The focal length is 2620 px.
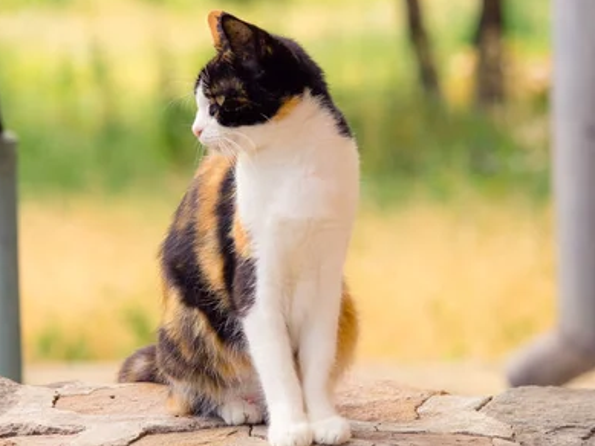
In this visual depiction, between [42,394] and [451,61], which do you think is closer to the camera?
[42,394]

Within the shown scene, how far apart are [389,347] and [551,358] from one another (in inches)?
146

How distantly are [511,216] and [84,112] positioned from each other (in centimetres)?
283

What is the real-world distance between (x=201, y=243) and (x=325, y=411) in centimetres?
47

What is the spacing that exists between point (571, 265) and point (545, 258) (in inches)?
169

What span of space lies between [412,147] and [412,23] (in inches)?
32.8

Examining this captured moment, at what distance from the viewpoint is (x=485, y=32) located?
16.0 metres

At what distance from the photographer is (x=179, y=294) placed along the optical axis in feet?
17.7

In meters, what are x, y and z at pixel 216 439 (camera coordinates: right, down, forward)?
(-0.16, 0.43, 5.20)

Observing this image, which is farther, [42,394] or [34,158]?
[34,158]

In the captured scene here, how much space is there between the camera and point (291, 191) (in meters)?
4.90

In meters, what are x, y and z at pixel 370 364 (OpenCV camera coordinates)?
(0.36, 0.70, 12.99)

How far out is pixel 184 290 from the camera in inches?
211

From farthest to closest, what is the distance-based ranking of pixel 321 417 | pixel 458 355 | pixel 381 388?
pixel 458 355, pixel 381 388, pixel 321 417

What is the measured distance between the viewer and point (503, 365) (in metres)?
12.1

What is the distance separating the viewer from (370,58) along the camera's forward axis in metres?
16.0

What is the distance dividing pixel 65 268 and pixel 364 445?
386 inches

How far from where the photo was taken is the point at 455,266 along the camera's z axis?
14660 mm

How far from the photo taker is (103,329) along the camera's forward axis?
48.1 feet

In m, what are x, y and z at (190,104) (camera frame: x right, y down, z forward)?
(-0.23, -0.25, 5.53)

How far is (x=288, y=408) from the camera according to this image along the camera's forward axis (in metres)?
5.02

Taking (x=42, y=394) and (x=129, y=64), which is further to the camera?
(x=129, y=64)

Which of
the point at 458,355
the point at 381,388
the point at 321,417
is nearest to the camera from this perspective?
the point at 321,417
